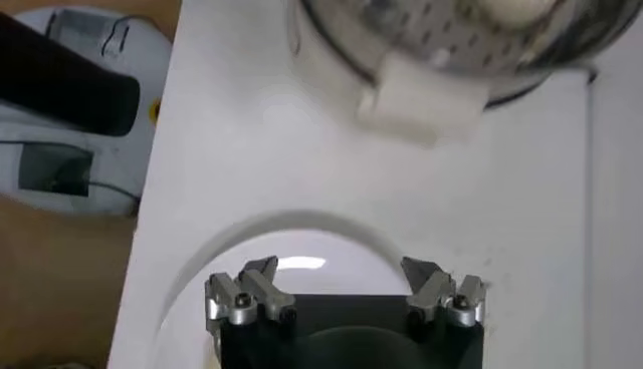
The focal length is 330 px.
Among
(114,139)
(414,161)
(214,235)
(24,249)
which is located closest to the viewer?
(214,235)

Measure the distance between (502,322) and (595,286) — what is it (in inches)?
5.48

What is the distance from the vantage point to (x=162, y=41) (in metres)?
0.932

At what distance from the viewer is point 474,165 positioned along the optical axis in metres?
0.451

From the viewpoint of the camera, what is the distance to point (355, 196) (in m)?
0.424

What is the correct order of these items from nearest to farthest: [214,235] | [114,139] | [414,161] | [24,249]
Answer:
[214,235]
[414,161]
[114,139]
[24,249]

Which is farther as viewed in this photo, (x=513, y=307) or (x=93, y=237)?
(x=93, y=237)

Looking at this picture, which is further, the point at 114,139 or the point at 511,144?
the point at 114,139

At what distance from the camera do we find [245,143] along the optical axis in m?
0.414

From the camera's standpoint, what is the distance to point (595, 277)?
1.454 feet

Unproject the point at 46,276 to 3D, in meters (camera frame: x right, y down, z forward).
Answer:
(-0.847, 0.275, 0.992)

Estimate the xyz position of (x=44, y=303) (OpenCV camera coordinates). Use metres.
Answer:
(-0.845, 0.354, 0.983)

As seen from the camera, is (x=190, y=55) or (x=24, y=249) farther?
(x=24, y=249)

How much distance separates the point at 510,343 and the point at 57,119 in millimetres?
997

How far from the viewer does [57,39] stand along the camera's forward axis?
0.913m

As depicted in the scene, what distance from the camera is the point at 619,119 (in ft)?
1.448

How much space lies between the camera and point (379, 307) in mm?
157

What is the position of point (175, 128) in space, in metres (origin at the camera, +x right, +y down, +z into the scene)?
(-0.185, -0.071, 0.405)

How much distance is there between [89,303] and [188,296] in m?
0.884

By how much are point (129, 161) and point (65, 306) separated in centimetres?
52.9

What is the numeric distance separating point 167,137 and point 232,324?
0.325 meters

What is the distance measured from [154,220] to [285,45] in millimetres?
277

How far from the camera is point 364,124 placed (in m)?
0.438
